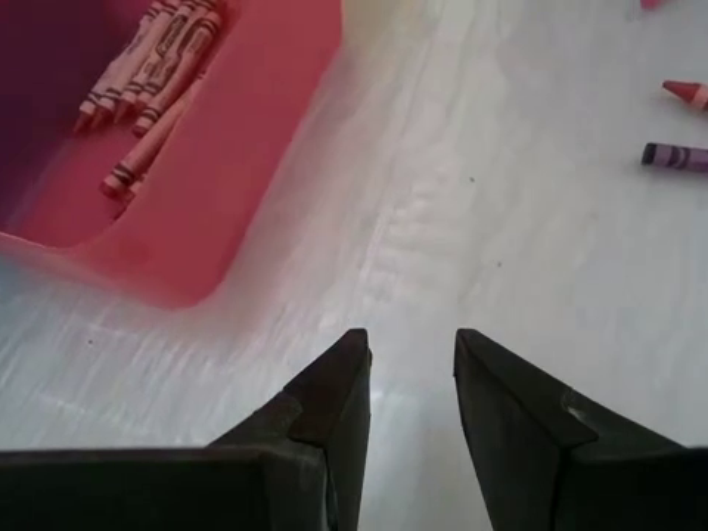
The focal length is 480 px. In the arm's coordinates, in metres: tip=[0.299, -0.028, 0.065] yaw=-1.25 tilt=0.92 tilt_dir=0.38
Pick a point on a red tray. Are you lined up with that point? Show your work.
Red tray: pixel (247, 164)
Where the gripper would land if lowered straight down: (412, 423)
Error right in the image ≈ -0.057 m
Error up in the image ≈ 0.088 m
Image right, in the arm's axes = (cos(yaw), sin(yaw)) = (cos(-1.25), sin(-1.25)) = (0.315, -0.949)
Image up, in the arm's axes = (-sin(yaw), cos(yaw)) = (0.949, 0.315)
Move = error right × image right + error up × image up = -0.057 × (0.315, -0.949) + 0.088 × (0.949, 0.315) = (0.066, 0.082) m
New position = tip + move = (0.299, -0.028) + (0.066, 0.082) = (0.365, 0.054) m
Length of the move = √(0.066² + 0.082²) = 0.105 m
Lined up (within 0.02 m)? 0.105 ≥ 0.02, so no
